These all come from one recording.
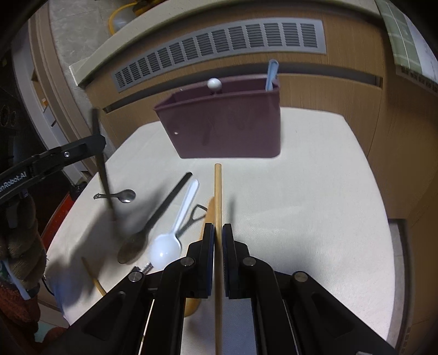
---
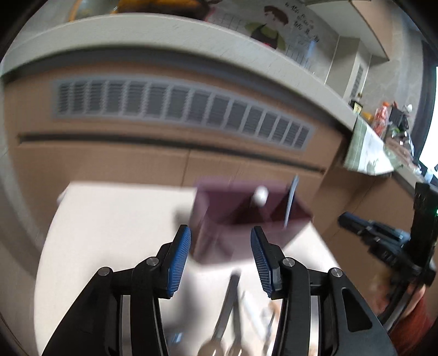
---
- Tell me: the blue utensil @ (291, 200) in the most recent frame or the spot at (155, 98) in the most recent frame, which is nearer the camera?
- The spot at (155, 98) in the most recent frame is nearer.
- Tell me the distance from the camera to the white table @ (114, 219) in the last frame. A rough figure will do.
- 249 millimetres or so.
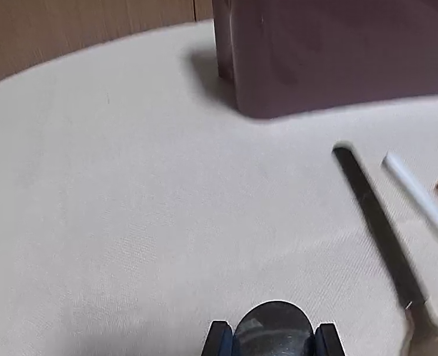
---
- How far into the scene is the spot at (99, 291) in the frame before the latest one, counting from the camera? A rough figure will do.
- 49 millimetres or so.
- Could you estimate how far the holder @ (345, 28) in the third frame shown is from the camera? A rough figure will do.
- That's 188 millimetres.
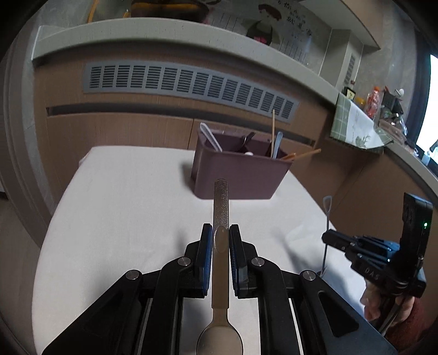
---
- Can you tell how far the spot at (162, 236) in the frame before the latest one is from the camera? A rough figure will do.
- 169 millimetres or so.
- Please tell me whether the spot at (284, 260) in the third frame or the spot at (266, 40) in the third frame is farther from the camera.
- The spot at (266, 40) in the third frame, it's more distant.
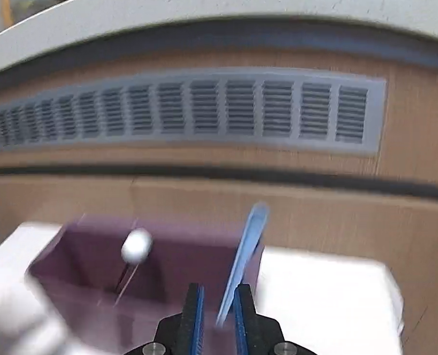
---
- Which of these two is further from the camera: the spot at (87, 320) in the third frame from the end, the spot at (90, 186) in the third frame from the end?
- My answer is the spot at (90, 186) in the third frame from the end.
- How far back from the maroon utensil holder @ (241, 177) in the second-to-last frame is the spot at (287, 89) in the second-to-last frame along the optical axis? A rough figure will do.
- My estimate is 97 millimetres.
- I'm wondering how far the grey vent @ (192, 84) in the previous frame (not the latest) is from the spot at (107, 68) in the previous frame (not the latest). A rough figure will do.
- approx 216 millimetres
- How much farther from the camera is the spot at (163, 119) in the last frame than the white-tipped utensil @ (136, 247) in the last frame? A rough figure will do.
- Around 111 millimetres, I think.
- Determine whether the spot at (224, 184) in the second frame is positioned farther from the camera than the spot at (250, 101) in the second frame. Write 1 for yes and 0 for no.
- 0
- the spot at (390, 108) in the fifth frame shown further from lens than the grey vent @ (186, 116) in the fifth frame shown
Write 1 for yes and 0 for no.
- 0
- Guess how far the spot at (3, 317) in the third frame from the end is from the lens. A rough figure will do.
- Its depth is about 143 millimetres.
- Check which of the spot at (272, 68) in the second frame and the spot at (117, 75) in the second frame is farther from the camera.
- the spot at (272, 68) in the second frame
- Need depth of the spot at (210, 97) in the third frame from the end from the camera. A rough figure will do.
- It's roughly 249 millimetres from the lens.
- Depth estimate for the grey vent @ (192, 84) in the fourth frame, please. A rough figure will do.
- It's 342 millimetres away.
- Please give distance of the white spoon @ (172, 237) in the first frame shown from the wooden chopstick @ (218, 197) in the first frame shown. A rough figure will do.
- Around 79 millimetres, point to point.
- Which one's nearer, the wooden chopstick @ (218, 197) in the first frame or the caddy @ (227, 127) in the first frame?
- It looks like the wooden chopstick is nearer.
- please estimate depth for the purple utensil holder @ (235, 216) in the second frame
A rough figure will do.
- It's 279 millimetres away.
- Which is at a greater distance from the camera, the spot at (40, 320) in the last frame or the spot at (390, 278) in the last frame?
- the spot at (390, 278) in the last frame
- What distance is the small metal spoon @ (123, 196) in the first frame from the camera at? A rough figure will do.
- Estimated at 267 millimetres.
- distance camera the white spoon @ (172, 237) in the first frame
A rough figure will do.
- It's 178 millimetres away.
